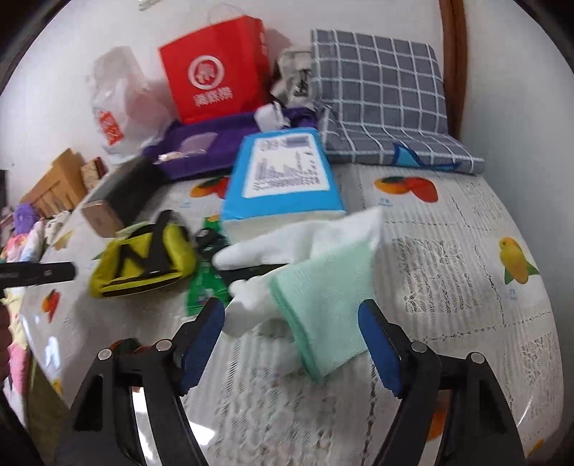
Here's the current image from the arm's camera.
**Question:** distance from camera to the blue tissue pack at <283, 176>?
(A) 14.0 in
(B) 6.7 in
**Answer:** (B)

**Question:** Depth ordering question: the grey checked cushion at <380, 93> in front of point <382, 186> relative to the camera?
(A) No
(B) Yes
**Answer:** (A)

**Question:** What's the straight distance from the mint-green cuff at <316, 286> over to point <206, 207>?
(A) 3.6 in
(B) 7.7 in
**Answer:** (B)

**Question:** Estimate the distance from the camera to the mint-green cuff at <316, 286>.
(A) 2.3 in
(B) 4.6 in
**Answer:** (B)

